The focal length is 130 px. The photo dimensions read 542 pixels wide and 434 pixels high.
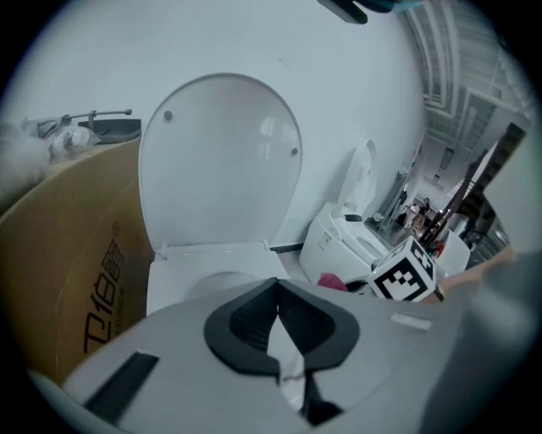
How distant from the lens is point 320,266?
0.794 metres

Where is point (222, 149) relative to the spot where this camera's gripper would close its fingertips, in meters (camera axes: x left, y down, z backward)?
(0.108, -0.185, -0.118)

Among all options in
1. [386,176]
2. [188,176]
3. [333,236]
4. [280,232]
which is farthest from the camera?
[386,176]

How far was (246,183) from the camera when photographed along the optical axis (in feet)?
0.953

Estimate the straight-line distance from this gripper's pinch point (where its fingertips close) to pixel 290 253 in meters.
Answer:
0.998

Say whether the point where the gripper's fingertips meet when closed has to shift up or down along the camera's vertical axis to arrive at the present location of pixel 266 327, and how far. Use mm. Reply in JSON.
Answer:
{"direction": "down", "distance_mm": 37}

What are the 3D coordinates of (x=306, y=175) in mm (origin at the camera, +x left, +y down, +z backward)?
(-190, -222, -683)

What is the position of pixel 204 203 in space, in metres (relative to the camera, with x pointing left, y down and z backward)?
(0.153, -0.027, -0.267)

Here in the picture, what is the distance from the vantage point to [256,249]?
0.390 meters

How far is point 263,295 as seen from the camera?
0.273ft

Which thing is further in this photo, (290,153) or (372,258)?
(372,258)

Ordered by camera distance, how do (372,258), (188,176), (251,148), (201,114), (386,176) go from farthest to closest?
(386,176), (372,258), (251,148), (188,176), (201,114)

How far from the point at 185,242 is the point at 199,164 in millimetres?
203

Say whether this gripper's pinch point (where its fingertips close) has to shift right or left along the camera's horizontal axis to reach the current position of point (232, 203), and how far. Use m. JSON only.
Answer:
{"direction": "left", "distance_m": 0.105}

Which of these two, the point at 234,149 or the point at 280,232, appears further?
the point at 280,232

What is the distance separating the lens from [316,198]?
829 mm

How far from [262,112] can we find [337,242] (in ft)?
2.343

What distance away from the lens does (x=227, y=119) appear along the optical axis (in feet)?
0.664

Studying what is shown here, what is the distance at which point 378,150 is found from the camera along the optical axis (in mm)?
851

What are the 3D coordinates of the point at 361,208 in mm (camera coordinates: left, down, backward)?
(-703, -61, -902)

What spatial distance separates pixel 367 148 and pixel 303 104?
23.09 inches

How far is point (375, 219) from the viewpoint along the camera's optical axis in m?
1.641

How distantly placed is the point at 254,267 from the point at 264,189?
0.218m

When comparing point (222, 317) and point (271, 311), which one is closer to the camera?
point (222, 317)

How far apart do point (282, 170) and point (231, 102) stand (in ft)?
0.625

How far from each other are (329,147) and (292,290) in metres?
0.760

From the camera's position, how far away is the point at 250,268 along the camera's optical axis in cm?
34.1
